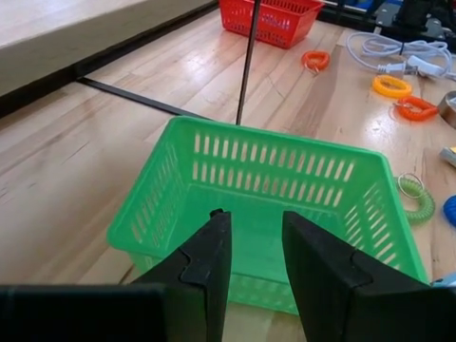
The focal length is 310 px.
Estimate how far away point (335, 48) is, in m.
0.527
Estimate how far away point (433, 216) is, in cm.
25.9
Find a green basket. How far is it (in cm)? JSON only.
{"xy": [256, 172], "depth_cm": 23.7}
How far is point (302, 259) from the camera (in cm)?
8.3
